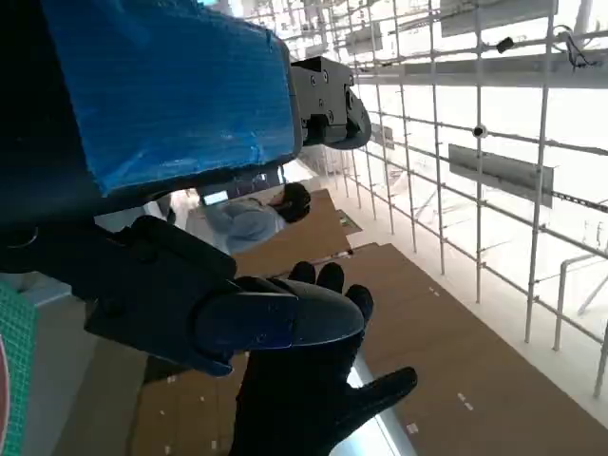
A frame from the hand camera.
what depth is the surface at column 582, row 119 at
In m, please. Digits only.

2.202

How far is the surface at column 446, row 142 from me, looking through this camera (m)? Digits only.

3.416

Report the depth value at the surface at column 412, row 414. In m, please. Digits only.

2.118

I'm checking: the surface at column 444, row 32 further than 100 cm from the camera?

Yes.

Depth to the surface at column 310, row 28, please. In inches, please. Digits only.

180.2

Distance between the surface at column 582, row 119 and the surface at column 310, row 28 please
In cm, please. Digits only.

339.4

